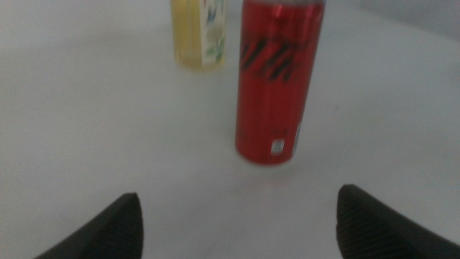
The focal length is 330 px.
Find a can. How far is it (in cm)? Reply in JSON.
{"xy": [277, 80], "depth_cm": 22.5}
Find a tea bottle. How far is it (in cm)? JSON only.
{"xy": [199, 33], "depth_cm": 41.9}
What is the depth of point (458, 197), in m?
0.269
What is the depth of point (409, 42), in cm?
55.9
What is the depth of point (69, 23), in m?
0.495
